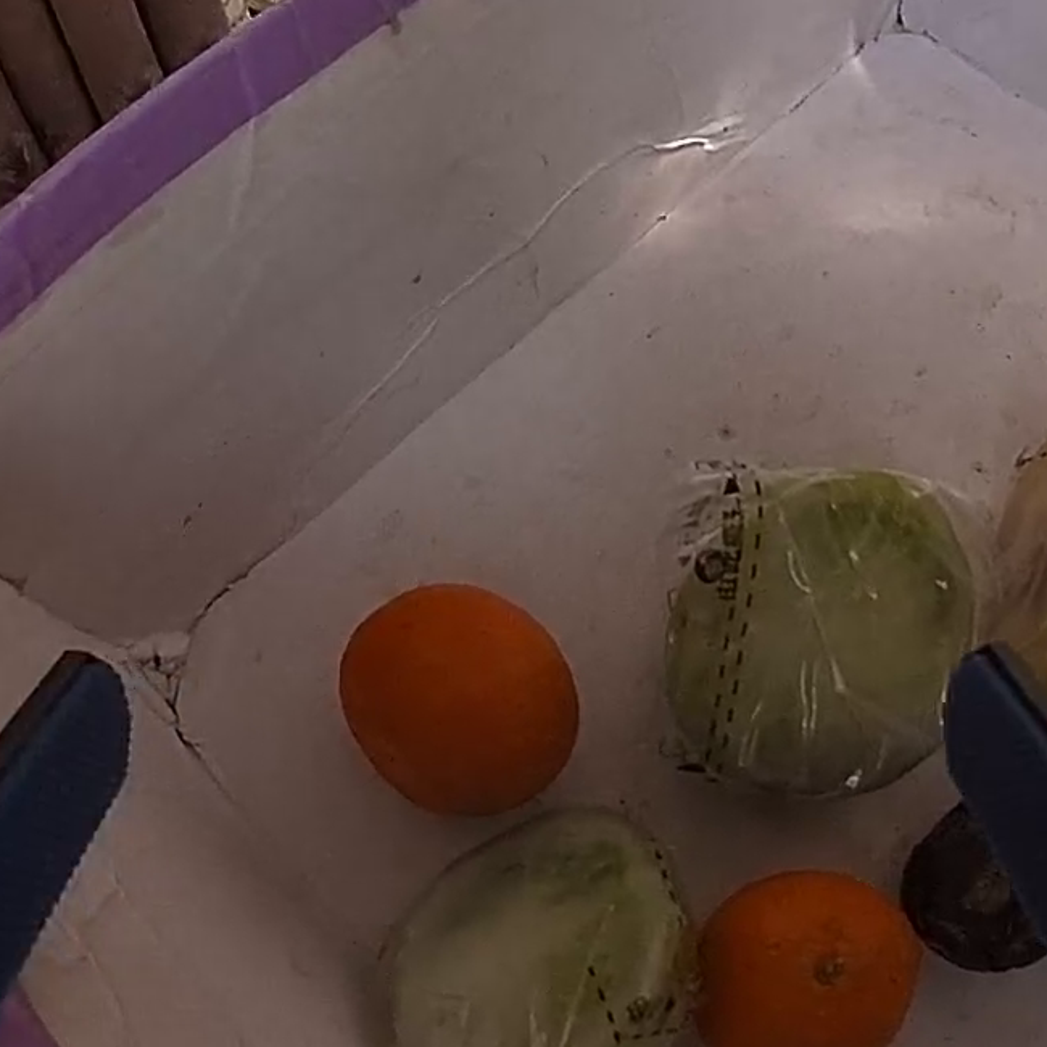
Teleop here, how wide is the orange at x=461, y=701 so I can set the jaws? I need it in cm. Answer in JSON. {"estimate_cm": 4.4}
